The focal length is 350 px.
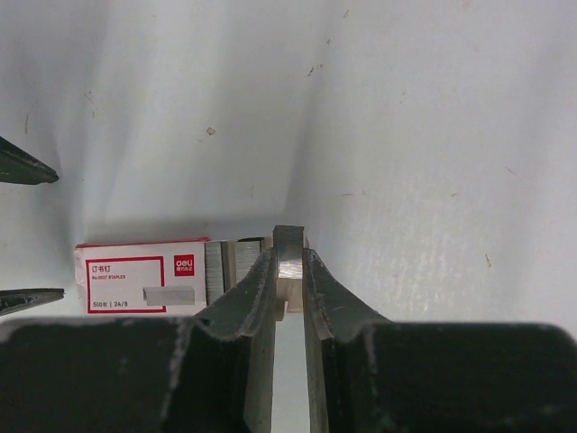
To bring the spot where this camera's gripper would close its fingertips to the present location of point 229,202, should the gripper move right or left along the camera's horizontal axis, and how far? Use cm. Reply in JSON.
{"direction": "left", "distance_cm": 3.1}

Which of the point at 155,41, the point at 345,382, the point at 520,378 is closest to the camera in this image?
the point at 520,378

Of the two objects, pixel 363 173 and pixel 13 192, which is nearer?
pixel 363 173

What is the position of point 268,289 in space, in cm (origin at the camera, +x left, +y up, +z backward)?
(0.7, -2.0, -10.0)

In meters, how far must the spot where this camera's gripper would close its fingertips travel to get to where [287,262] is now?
0.004

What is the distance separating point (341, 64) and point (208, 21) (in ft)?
0.236

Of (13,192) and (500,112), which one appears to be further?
(13,192)

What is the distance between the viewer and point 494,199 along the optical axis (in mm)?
160

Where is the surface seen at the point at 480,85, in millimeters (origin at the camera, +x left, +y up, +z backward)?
(-86, 62, -161)

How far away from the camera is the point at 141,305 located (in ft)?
0.569

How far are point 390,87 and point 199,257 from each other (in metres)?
0.122

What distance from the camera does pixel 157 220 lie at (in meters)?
0.183

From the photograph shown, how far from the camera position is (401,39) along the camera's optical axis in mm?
166

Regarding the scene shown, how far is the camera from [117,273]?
17.6cm

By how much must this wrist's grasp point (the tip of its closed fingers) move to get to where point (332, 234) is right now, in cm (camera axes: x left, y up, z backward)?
(-2.0, 0.9, -2.2)

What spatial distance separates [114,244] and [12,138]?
9.0 cm

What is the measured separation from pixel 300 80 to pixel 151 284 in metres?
0.124

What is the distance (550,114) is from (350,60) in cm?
9.3

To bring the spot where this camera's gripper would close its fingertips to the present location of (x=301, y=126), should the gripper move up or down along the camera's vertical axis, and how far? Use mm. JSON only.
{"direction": "up", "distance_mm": 62}

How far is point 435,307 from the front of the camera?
16.4cm

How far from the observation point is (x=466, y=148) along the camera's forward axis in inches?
6.38

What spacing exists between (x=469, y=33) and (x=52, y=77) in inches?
8.46

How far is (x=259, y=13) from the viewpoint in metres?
0.175

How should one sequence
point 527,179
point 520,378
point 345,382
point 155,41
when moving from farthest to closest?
point 155,41, point 527,179, point 345,382, point 520,378

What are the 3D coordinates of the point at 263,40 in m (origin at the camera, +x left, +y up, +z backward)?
(0.014, 0.089, -0.175)

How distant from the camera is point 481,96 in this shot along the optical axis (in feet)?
0.527

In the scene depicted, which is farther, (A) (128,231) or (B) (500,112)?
(A) (128,231)
